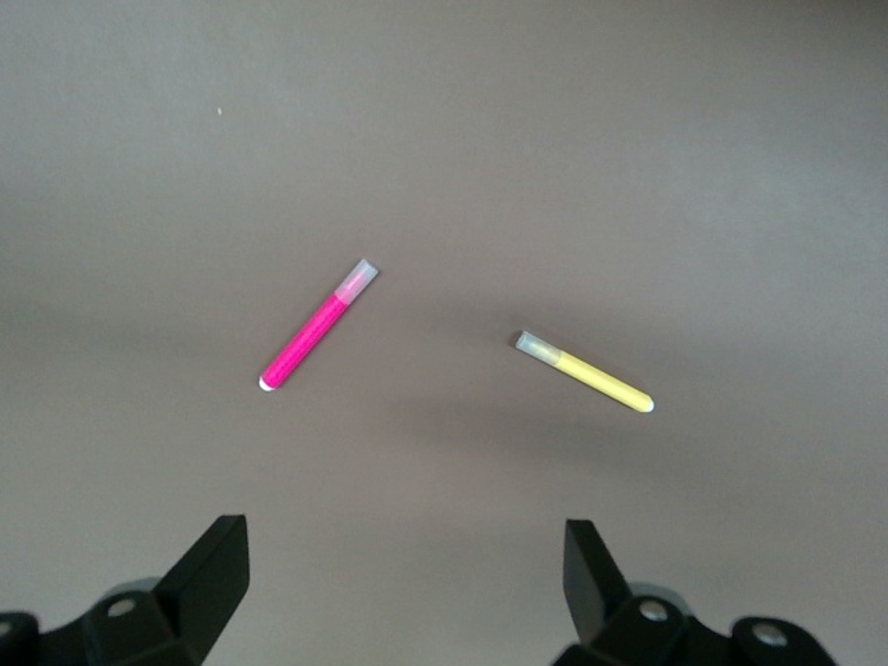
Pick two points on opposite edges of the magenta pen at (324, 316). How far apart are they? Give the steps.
Physical size ≈ 13.1 cm
Endpoints: (262, 389), (370, 265)
Apparent size = √((370 - 262)² + (389 - 265)²) = 164 px
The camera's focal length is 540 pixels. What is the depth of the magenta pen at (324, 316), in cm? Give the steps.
Distance = focal length × physical size / apparent size = 540 × 13.1 / 164 = 43.1 cm
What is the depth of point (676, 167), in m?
0.419
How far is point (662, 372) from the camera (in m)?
0.462
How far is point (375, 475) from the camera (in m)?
0.466
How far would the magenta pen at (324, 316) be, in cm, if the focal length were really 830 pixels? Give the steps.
Distance = focal length × physical size / apparent size = 830 × 13.1 / 164 = 66.3 cm
